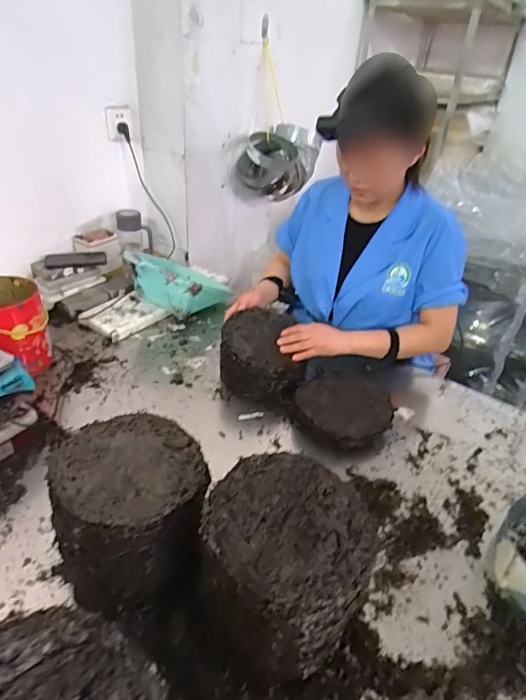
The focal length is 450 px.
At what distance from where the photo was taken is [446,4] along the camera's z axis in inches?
69.27

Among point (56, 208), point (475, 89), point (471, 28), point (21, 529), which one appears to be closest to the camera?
point (21, 529)

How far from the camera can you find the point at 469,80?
7.097 ft

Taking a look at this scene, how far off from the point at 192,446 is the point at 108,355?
569 mm

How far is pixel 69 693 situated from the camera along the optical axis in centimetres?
36.6

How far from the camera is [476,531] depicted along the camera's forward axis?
76.1 cm

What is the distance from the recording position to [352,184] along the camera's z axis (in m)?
0.938

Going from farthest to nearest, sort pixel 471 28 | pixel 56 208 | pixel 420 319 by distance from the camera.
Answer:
pixel 471 28, pixel 56 208, pixel 420 319

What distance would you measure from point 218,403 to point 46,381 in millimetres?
400

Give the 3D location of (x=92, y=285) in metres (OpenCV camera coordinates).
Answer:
(-0.496, -0.189, 1.319)

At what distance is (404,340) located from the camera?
1.025 m

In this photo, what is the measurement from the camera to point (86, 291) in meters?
1.307

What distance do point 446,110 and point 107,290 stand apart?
162.7 centimetres

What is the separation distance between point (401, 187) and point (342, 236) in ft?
0.562

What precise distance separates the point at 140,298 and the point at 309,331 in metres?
0.560

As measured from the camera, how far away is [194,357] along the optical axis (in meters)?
1.145

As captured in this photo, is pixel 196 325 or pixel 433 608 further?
pixel 196 325

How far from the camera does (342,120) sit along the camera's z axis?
0.894 meters

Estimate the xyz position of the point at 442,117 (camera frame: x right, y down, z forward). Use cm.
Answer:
(78.2, -101.3, 197.3)

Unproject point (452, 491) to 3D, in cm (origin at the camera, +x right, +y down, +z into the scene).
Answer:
(34.7, 25.9, 83.0)

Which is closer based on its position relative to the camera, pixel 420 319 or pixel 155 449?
pixel 155 449

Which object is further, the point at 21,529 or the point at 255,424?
the point at 255,424

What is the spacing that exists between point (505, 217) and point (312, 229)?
0.995m
